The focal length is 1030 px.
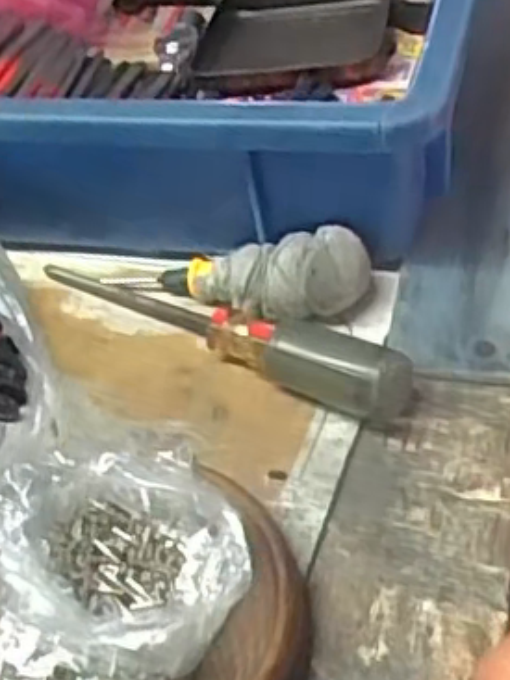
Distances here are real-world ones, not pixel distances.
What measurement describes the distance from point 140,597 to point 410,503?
0.295 feet

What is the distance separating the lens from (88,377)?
15.25 inches

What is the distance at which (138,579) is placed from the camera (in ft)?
0.98

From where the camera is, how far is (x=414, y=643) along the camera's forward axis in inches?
11.38

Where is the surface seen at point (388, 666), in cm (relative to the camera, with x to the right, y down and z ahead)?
(3.6, 8.9, 28.5)

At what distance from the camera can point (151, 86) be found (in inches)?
19.91

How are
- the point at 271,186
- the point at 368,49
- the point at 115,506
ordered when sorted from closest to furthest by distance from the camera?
the point at 115,506 → the point at 271,186 → the point at 368,49

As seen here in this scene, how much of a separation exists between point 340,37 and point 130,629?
39.3cm

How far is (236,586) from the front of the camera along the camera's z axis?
276 millimetres

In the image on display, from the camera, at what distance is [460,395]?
1.163 feet

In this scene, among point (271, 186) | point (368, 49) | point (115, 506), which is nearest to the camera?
point (115, 506)

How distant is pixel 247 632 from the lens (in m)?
0.28

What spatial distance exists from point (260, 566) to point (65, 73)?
301 millimetres

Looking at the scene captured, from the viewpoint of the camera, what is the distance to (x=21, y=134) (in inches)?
15.41

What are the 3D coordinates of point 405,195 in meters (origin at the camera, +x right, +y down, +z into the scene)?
(0.054, -0.052, 0.373)

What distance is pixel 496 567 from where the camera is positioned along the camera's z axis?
0.991 ft

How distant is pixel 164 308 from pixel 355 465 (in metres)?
0.11

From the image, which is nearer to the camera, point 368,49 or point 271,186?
point 271,186

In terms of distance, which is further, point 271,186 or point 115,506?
point 271,186

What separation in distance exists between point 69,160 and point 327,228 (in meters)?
0.10

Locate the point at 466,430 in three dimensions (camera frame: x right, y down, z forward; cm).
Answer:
(6.9, 3.0, 34.5)

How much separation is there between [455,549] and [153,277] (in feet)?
0.56
